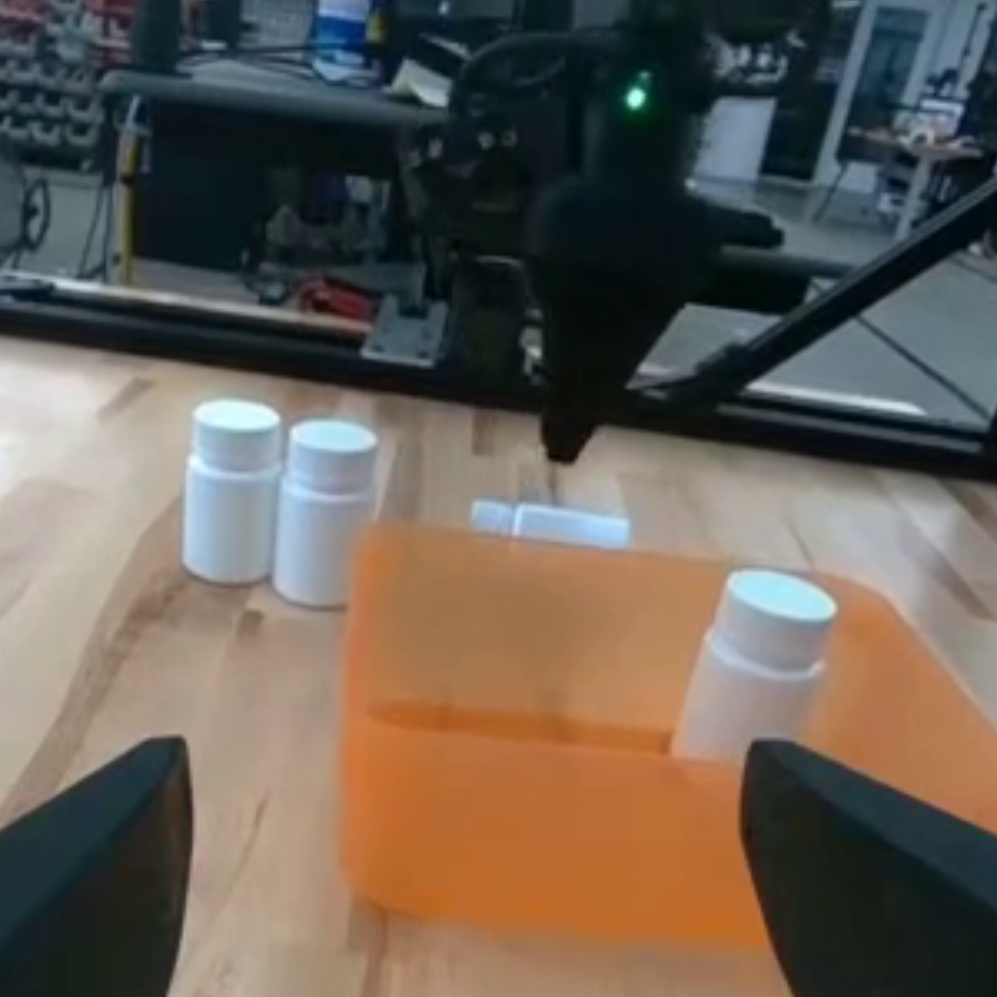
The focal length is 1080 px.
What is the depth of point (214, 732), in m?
0.361
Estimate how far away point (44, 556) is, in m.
0.451
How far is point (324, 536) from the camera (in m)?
0.438
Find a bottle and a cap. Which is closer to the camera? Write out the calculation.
Bottle: at (759, 656), depth ≈ 34.4 cm
Cap: at (237, 440), depth ≈ 43.0 cm
Compare the depths: 34.4 < 43.0
Closer to the camera: bottle
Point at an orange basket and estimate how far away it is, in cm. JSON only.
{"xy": [533, 822], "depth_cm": 28.2}
